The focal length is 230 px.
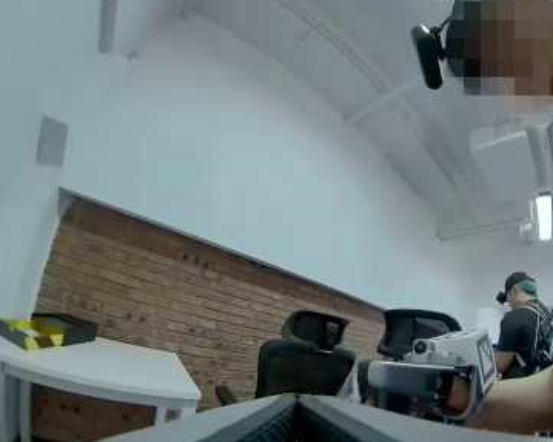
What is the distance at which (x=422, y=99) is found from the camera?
1991 mm

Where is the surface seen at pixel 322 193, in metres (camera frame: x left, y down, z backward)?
(-0.369, -0.231, -1.906)

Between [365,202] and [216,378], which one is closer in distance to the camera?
[216,378]

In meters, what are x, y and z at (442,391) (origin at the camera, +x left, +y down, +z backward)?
(-0.175, 0.168, -0.163)

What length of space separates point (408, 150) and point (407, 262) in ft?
4.233

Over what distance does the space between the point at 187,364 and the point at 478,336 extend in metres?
1.445

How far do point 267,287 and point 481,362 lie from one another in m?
1.497

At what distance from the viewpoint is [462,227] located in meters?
3.075

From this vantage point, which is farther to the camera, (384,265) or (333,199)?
(384,265)

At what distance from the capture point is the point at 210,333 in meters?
1.305

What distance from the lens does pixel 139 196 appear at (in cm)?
118.6

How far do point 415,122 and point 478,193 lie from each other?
150.2 cm

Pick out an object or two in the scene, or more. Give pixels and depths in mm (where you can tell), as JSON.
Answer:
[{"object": "white table", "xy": [96, 362], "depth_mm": 649}, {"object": "black-and-yellow box", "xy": [43, 333]}]

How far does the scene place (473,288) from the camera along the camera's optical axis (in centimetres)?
328.2

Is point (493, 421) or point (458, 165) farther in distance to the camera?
point (458, 165)

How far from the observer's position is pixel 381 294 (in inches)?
80.87

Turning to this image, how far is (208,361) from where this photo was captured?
1243mm

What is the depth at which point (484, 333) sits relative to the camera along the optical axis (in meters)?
0.189
